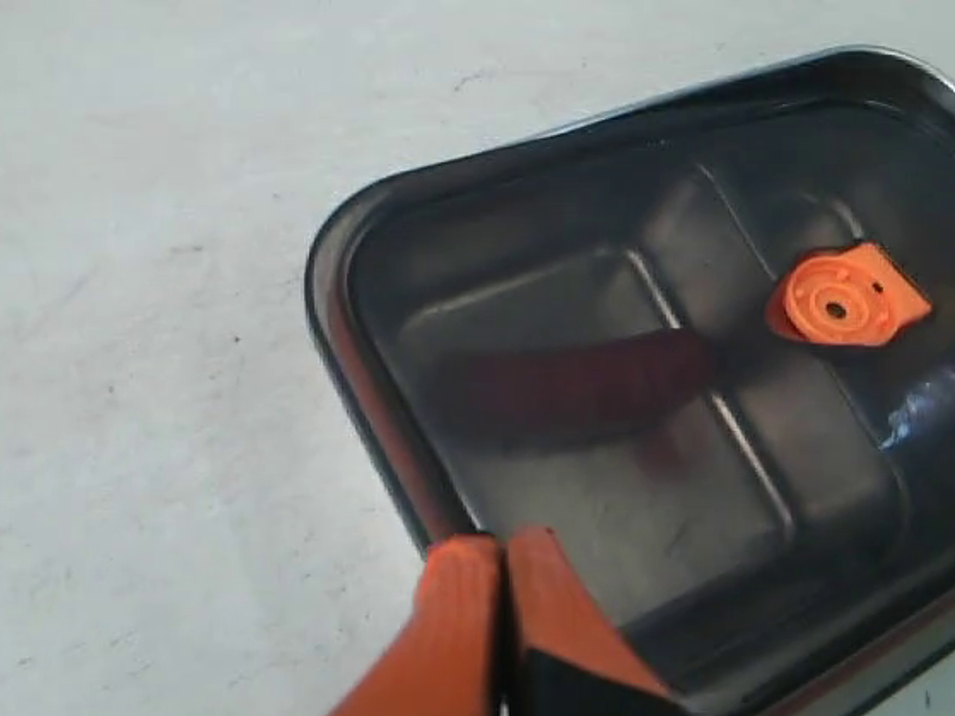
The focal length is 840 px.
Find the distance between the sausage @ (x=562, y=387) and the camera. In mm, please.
It's about 250 mm away.
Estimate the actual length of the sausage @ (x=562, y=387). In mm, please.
Looks like 92 mm.
